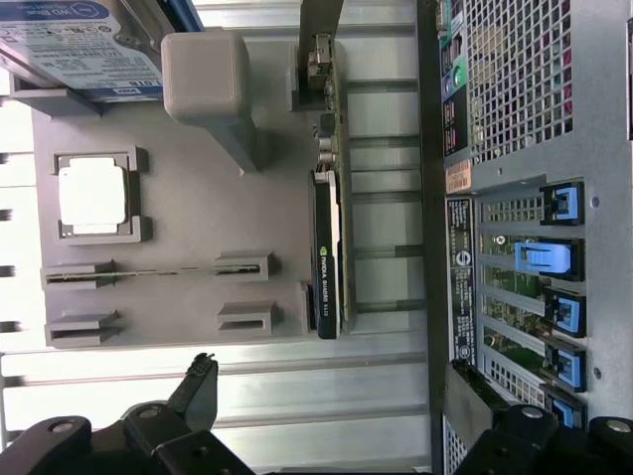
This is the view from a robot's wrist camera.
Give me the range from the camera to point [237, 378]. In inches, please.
Depth: 11.1 in.
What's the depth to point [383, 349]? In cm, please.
Somewhere near 28.6 cm.
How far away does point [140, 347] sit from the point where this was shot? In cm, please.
Around 27.8 cm.
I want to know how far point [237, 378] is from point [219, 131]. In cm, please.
Best guess: 19.2 cm.
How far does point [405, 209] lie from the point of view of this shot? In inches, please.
It's about 11.2 in away.
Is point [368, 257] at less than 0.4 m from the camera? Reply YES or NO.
YES.
